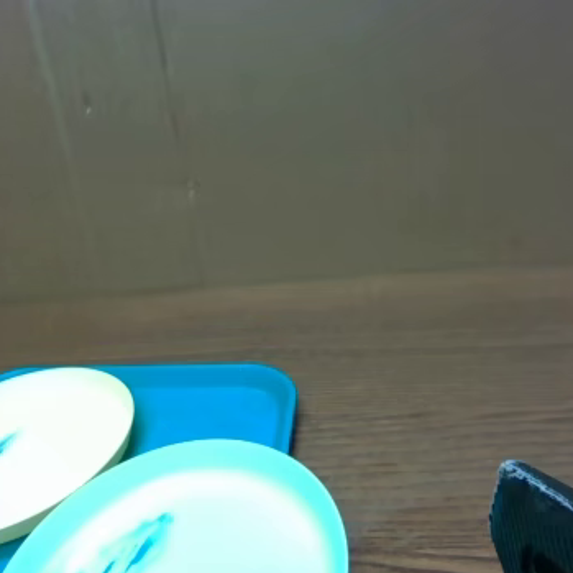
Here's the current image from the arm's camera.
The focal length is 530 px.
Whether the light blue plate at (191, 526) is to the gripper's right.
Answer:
No
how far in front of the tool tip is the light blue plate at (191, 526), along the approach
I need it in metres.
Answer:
Approximately 0.153 metres
